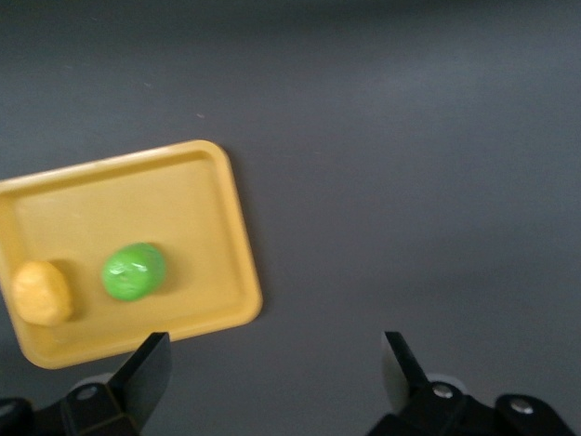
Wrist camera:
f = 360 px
**If I'm looking through this camera, how far away is the apple near [133, 270]?**
The depth is 46.9 cm.

**Tell me how far into the scene point [366, 145] sits, measured from the camera.**
Looks like 52.8 cm.

**More than 61 cm between the camera and the potato near [42, 294]?**
no

